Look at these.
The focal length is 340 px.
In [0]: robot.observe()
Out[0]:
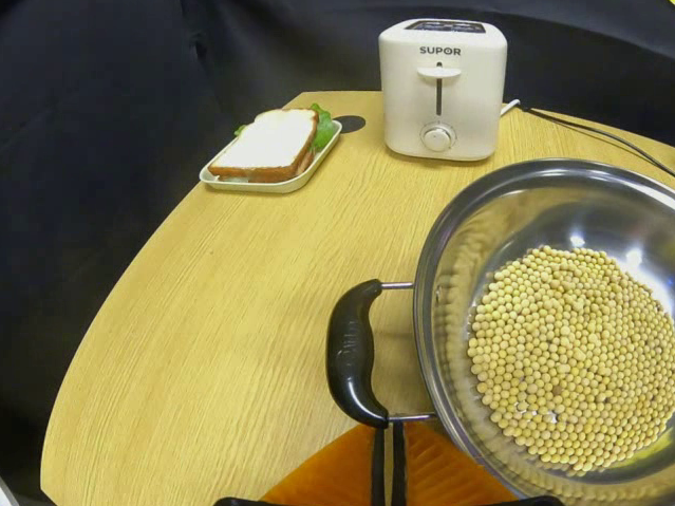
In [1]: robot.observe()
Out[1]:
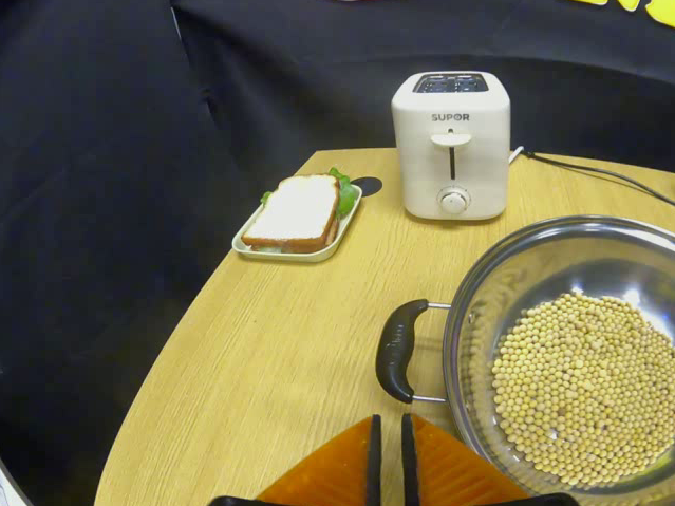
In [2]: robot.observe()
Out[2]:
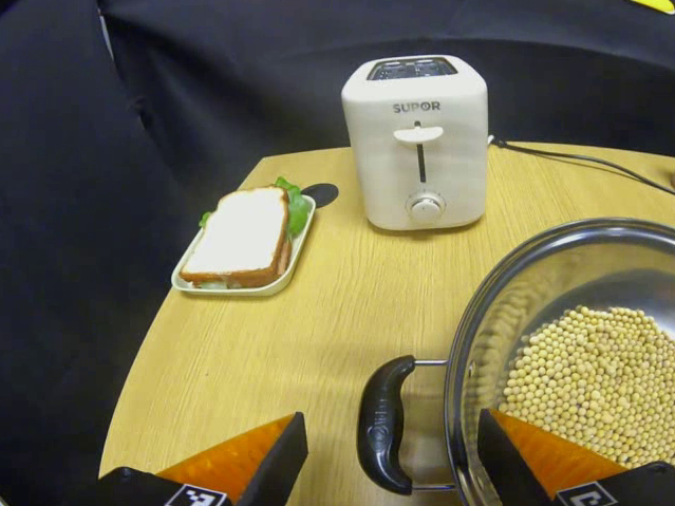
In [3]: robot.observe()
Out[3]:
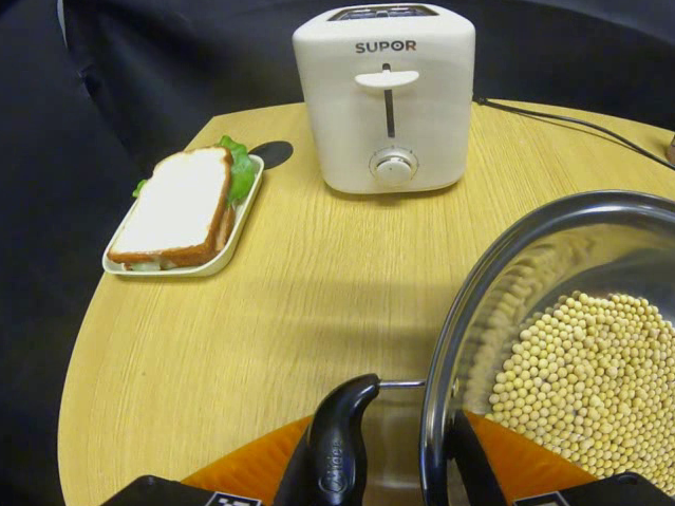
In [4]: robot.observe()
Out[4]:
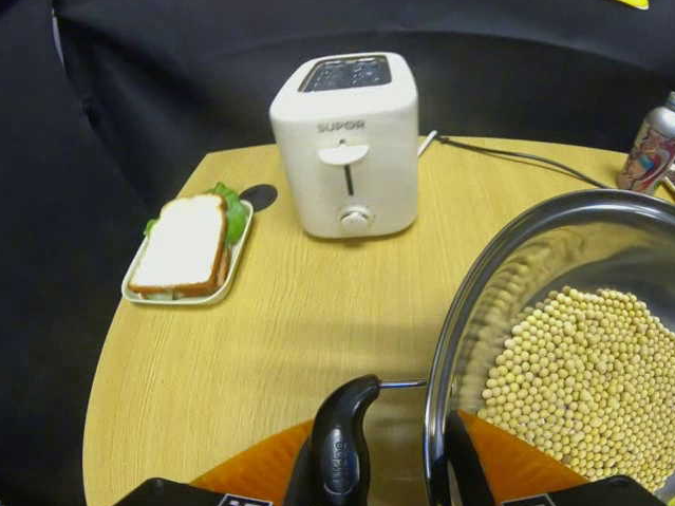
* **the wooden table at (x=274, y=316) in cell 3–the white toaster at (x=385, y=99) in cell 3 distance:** 16.9 centimeters.
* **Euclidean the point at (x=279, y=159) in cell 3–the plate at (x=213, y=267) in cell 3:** 15.2 centimeters.
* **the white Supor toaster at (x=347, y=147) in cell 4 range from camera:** 23.1 centimeters.
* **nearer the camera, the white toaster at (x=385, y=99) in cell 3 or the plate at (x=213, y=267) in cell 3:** The white toaster.
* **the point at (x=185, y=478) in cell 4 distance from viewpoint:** 17.0 centimeters.
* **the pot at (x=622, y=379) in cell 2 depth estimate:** 15.1 centimeters.
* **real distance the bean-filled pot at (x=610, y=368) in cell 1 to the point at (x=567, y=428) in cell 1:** 6.5 centimeters.
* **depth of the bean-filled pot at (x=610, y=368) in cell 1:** 17.8 centimeters.
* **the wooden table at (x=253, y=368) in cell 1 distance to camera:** 26.9 centimeters.
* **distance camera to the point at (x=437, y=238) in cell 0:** 17.6 centimeters.
